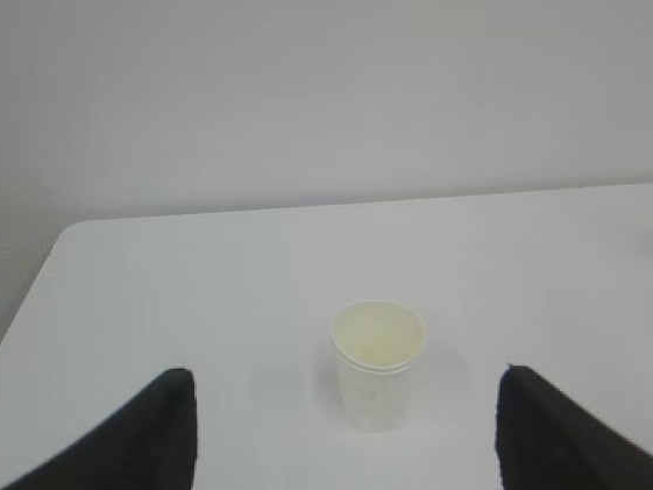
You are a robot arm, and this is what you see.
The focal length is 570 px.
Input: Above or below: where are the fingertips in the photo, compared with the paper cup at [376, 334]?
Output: below
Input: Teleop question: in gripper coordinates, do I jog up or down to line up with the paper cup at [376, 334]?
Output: down
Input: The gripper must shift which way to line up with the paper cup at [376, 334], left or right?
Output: right
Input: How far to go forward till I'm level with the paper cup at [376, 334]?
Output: 12.5 inches
